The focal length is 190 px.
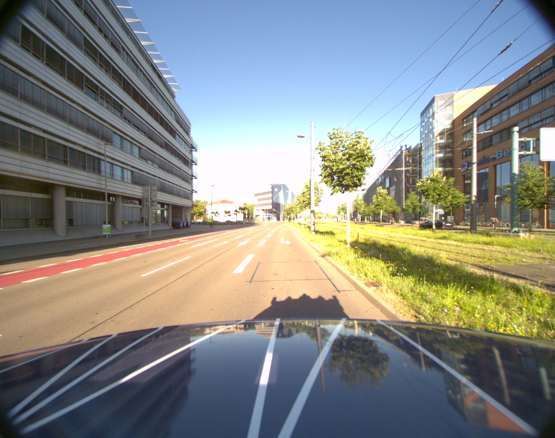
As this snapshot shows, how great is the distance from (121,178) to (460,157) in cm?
5961

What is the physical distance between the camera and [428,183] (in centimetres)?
1937

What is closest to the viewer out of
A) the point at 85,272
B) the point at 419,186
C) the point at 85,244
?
the point at 85,272

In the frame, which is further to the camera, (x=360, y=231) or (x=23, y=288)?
(x=360, y=231)

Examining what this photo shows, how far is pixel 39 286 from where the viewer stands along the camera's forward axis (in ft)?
18.4

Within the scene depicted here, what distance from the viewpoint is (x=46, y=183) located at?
43.7 ft

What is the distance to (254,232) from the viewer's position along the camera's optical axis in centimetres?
2554

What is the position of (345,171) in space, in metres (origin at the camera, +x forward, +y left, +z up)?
(7.92, -2.73, 2.01)

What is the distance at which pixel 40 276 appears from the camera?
6596mm

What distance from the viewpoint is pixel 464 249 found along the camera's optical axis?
9737 millimetres

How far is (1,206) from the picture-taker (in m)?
11.8

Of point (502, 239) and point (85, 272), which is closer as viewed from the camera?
point (85, 272)

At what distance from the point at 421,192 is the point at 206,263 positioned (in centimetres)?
2198

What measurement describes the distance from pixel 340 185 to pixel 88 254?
14441 millimetres

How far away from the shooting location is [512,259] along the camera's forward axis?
7972 mm

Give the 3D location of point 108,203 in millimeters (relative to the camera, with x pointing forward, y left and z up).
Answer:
(19880, 17365, 1821)

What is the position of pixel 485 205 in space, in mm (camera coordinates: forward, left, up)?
(35061, -37155, 2804)

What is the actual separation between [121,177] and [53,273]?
1709 cm

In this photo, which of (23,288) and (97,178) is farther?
(97,178)

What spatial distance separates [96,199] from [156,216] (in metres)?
10.8

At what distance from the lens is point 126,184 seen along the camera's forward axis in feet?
68.7

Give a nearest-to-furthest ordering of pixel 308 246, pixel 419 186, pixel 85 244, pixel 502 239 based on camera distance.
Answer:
pixel 308 246 < pixel 502 239 < pixel 85 244 < pixel 419 186

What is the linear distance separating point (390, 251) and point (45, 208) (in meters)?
22.8
